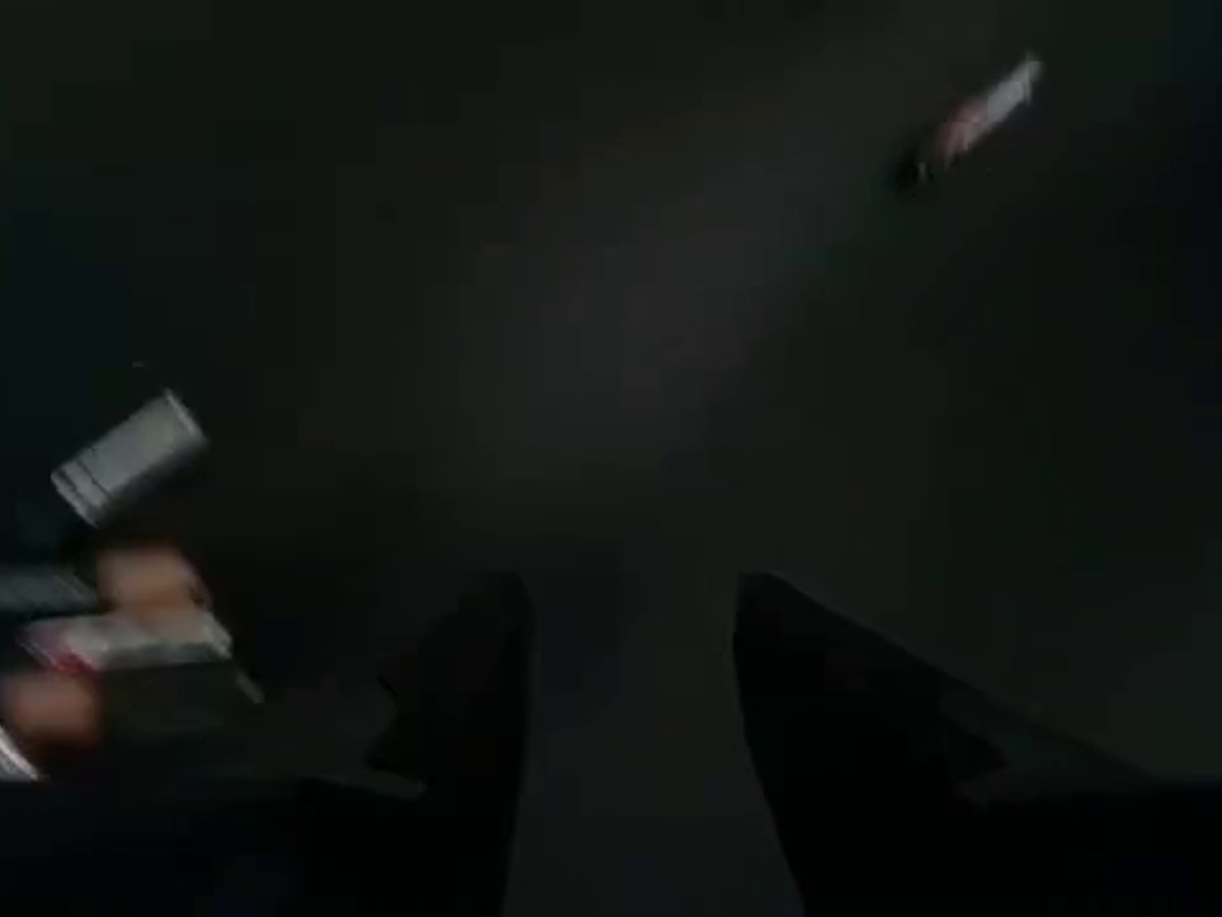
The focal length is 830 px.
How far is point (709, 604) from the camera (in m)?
0.221
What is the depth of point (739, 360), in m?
0.228
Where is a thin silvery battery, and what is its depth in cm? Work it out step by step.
Pixel: (159, 436)
Endpoints: (67, 502), (193, 415)
Span in the image = √((193 − 67)² + (502 − 415)²) = 153 px
Physical span ≈ 3.5 cm
Depth = focal length × physical span / span in the image = 830 × 3.5 / 153 = 19.0 cm
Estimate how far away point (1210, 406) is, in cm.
25.9
